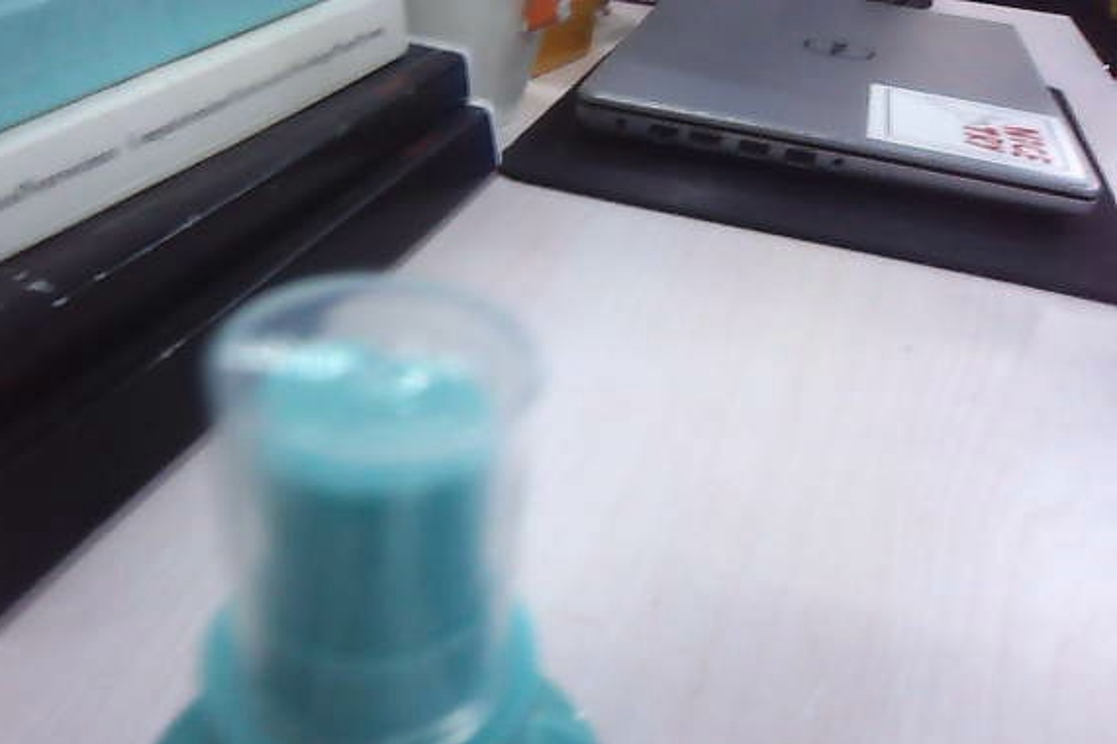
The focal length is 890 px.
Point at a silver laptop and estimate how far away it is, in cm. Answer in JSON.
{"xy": [835, 87], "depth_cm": 43.7}
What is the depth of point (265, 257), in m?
0.25
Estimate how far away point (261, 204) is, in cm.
25.2
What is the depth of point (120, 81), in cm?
22.9
